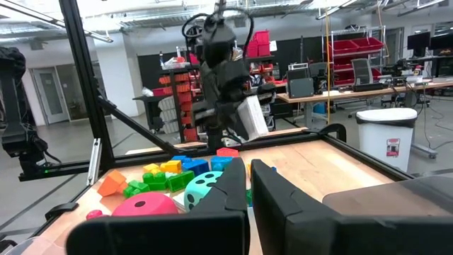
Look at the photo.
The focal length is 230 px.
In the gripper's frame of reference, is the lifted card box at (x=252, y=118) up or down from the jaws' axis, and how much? Down 7.1 cm.
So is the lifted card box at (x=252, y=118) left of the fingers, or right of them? Right.
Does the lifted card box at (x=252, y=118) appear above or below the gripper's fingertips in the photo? Above.
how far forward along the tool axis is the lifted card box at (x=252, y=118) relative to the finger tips Approximately 29.5 cm.
